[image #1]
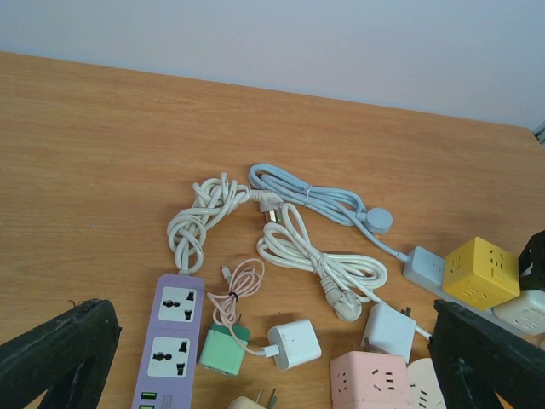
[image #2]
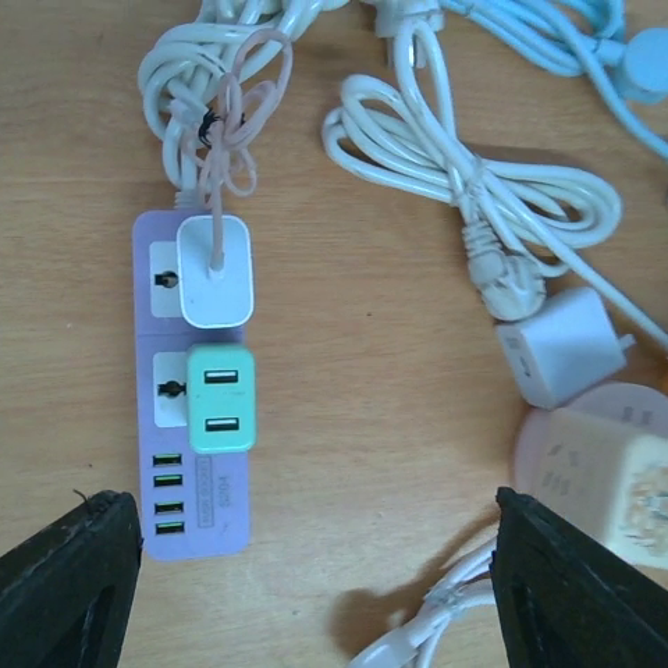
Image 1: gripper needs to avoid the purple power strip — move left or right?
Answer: Right.
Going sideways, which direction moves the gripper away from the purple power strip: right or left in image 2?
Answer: Right.
